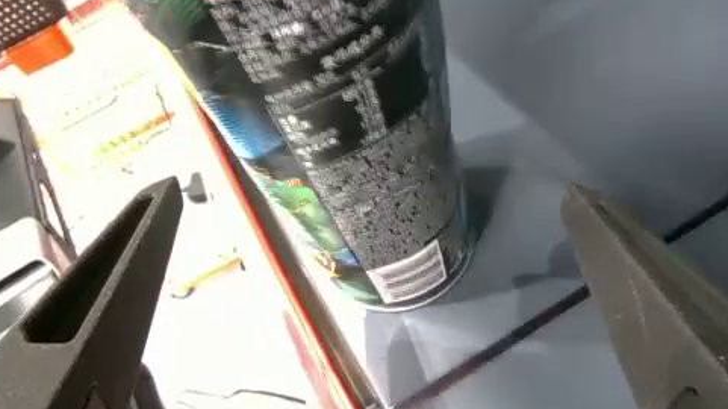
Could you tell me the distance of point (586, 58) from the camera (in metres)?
0.258

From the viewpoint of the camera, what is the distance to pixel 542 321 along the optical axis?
0.191 m

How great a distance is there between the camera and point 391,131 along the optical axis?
122 mm

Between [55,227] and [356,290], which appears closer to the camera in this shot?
[356,290]

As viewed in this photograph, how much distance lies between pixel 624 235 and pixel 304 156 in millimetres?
71

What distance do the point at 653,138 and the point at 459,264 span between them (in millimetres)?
107

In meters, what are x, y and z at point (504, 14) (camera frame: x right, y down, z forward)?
(0.081, -0.110, 0.291)

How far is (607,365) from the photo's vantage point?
0.178m

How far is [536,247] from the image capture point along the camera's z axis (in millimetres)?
206

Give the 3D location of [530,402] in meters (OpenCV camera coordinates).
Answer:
(0.059, 0.070, 0.177)

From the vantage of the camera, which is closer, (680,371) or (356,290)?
(680,371)

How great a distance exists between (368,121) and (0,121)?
0.518m

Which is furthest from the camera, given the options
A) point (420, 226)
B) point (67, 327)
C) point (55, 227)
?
point (55, 227)

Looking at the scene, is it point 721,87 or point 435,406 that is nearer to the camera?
point 435,406

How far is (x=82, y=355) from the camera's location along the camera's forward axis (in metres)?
0.071

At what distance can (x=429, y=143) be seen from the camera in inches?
5.26

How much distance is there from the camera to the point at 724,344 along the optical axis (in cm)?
7.5

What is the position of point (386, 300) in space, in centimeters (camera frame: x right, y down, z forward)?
(0.9, 3.7, 19.2)

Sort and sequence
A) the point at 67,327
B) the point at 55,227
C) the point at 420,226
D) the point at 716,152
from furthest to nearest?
the point at 55,227 > the point at 716,152 > the point at 420,226 > the point at 67,327

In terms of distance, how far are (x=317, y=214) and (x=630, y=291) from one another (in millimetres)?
82

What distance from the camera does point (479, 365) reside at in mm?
187

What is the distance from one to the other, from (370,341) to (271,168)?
10.1 cm

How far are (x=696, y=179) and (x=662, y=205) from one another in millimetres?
19
